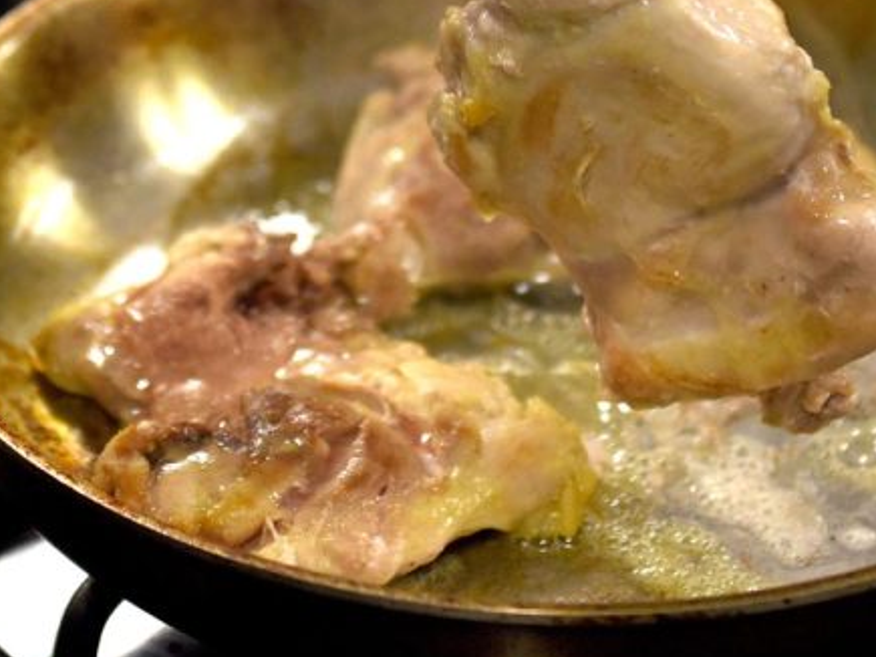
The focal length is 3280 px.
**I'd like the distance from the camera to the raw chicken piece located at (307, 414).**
approximately 67.8 cm

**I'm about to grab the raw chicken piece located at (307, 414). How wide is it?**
approximately 6.9 cm

